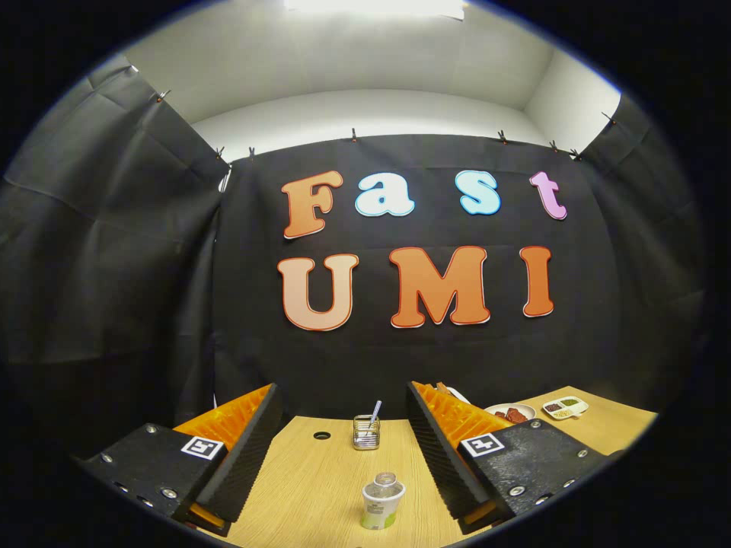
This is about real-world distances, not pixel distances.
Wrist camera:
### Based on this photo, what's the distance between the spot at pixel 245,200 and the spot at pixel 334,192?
41.6 centimetres.

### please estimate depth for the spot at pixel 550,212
89.1 centimetres.

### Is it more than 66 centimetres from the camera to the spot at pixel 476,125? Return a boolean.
True

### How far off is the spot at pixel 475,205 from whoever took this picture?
90.4 centimetres.

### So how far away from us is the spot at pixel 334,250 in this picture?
88.8 centimetres.

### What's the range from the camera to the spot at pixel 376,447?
51.3 centimetres.

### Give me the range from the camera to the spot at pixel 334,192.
97.1 centimetres.

